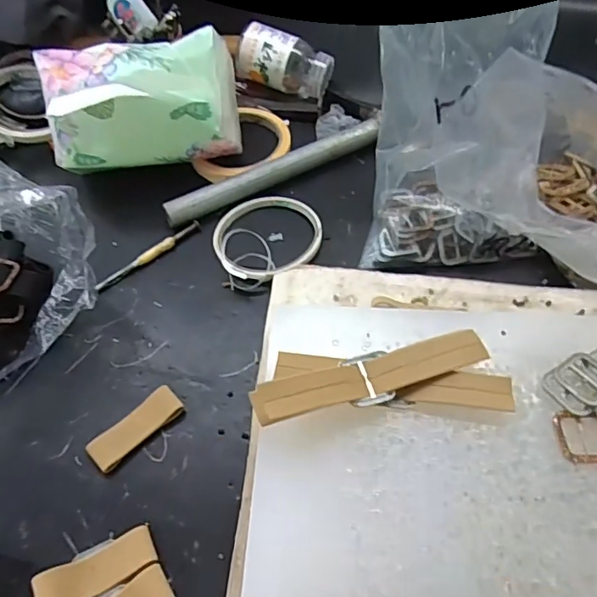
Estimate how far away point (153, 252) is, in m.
0.40
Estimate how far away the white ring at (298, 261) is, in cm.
40.3
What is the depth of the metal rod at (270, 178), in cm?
43.9
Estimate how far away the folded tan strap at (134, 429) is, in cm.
32.1
